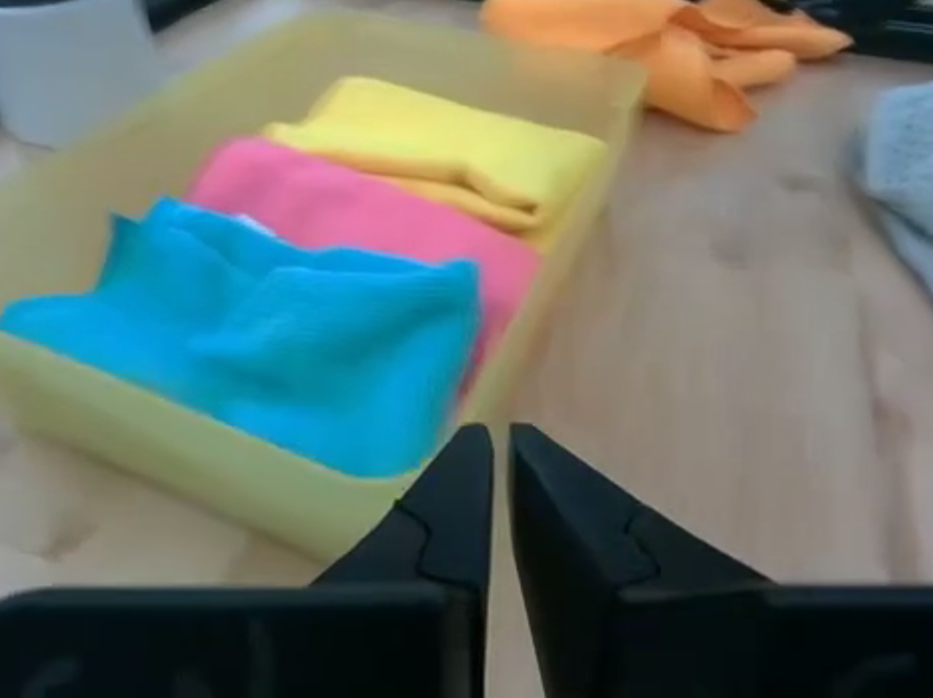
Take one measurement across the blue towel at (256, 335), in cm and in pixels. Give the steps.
True span ≈ 13.8 cm
Opposite edges: (64, 296), (460, 378)
Span in the image = √((460 − 64)² + (378 − 296)²) = 404 px
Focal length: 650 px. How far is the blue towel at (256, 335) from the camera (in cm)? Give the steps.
Depth = focal length × true span / span in the image = 650 × 13.8 / 404 = 22.2 cm
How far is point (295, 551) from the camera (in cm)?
19.7
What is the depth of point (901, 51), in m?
0.471
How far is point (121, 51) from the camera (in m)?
0.361
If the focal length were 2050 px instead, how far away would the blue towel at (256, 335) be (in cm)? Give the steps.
Depth = focal length × true span / span in the image = 2050 × 13.8 / 404 = 70.0 cm
